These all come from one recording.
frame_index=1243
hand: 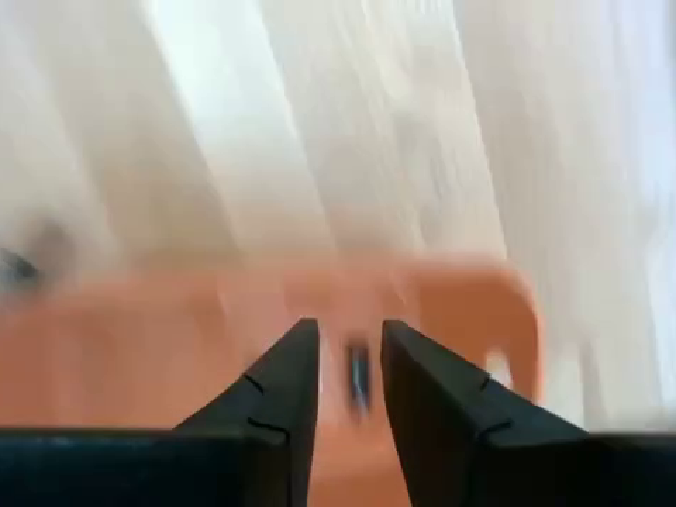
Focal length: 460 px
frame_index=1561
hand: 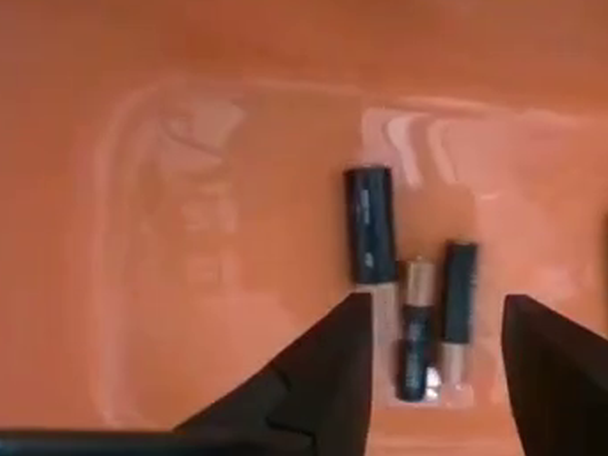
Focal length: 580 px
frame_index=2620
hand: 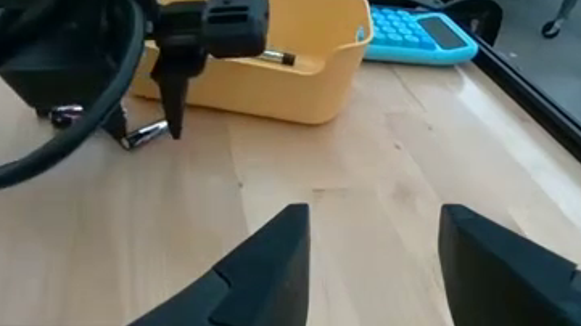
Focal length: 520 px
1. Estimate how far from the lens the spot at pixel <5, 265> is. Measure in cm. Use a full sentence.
The camera sees the spot at pixel <5, 265> at a depth of 27.1 cm.
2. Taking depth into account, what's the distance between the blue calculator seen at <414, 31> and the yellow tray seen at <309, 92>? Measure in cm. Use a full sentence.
The blue calculator seen at <414, 31> and the yellow tray seen at <309, 92> sit about 23.8 cm from each other.
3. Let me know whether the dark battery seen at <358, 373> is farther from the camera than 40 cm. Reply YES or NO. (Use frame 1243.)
NO
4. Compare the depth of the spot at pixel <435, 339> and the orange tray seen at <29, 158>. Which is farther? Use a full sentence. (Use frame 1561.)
For the spot at pixel <435, 339> versus the orange tray seen at <29, 158>, the deeper object is the spot at pixel <435, 339>.
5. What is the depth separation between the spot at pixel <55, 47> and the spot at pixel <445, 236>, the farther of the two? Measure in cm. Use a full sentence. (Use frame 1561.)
The range offset of the spot at pixel <445, 236> beyond the spot at pixel <55, 47> is 3.9 cm.
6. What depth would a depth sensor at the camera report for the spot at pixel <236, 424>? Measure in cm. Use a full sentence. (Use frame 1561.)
From where the picture was taken, the spot at pixel <236, 424> is about 6.1 cm away.
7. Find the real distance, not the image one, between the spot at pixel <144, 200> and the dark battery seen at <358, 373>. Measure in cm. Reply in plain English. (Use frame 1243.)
Straight-line distance, the spot at pixel <144, 200> to the dark battery seen at <358, 373>: 14.0 cm.
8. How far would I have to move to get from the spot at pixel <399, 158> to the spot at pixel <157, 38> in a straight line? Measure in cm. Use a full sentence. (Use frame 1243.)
As the crow flies, the spot at pixel <399, 158> to the spot at pixel <157, 38> is 12.5 cm.
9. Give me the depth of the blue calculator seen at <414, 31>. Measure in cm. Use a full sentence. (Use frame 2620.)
The distance between the camera and the blue calculator seen at <414, 31> comes out to 57.1 cm.
